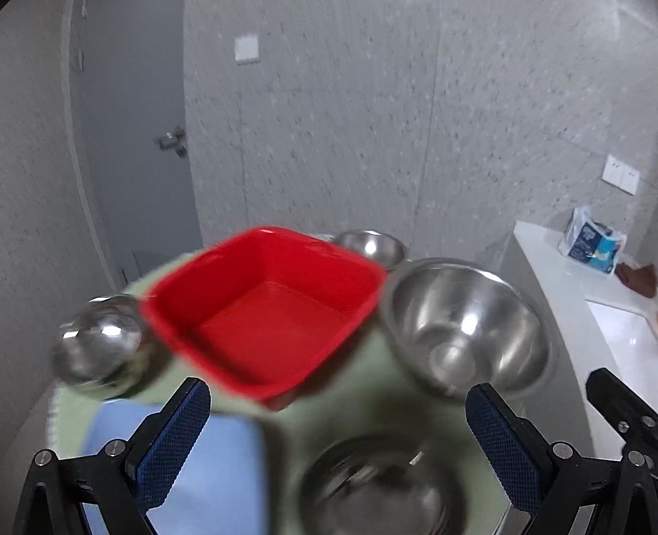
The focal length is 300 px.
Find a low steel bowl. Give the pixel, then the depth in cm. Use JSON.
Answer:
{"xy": [380, 499], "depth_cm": 23.1}

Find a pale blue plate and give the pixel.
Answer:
[198, 494]

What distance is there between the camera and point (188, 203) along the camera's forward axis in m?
1.259

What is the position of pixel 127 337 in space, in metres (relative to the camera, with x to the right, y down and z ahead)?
(-0.315, 0.101, 0.392)

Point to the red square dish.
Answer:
(264, 311)

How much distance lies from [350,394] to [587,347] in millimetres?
546

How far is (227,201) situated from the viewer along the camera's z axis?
1112 mm

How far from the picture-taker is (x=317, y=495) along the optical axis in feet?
0.771

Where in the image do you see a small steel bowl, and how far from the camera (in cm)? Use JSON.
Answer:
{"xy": [99, 341], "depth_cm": 37.6}

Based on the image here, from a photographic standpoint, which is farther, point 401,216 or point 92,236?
point 92,236

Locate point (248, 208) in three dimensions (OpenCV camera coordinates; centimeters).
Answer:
(-29.8, -22.2, 109.9)

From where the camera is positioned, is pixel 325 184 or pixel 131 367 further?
pixel 325 184

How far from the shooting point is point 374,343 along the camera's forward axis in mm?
408

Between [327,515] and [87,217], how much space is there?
74.89 inches

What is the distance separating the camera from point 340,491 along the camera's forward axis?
0.240m

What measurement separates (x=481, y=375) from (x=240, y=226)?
101.2cm

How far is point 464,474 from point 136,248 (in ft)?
6.087

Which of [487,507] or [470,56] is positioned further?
[470,56]

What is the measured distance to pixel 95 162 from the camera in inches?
51.50

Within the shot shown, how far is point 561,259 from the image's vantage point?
774mm

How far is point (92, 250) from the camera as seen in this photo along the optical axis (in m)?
1.443
